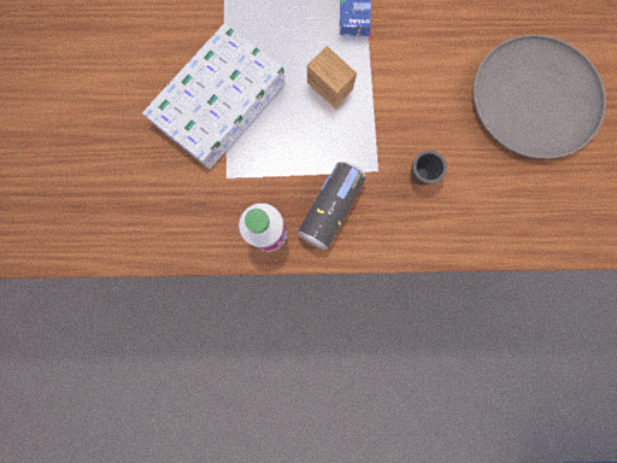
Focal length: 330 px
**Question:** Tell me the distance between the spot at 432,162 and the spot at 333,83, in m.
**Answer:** 0.20

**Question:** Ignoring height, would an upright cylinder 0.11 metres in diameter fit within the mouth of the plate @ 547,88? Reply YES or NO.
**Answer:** YES

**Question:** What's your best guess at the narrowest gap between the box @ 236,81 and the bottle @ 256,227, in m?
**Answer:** 0.12

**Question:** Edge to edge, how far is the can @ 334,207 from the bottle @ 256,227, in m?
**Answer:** 0.02

